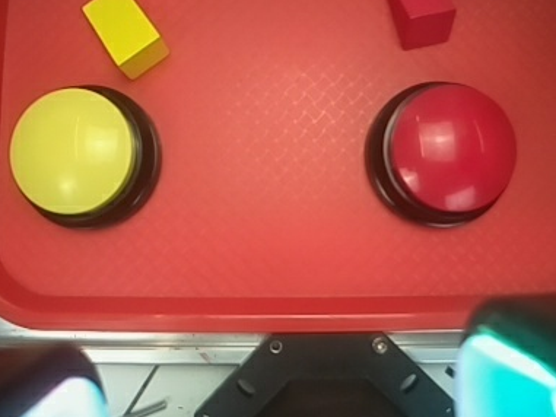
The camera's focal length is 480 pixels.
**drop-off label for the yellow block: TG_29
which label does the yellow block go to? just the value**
TG_29

**the depth at the surface at (216, 118) (inches)? Answer in JSON.**
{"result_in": 11.7}

**How far is the surface at (197, 238) from where the picture was taken (inches)? Answer in JSON.**
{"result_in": 11.6}

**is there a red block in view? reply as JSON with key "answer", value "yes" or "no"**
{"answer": "yes"}

**What's the depth of the yellow domed button at (79, 155) in this frame (inches)? Answer in JSON.**
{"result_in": 10.2}

**Can you tell if the surface at (518, 187) is more than 6 inches away from the camera? Answer in JSON.**
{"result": true}

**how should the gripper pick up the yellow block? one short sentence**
Close the fingers on its two long sides and lift straight up.

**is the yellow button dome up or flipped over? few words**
dome up

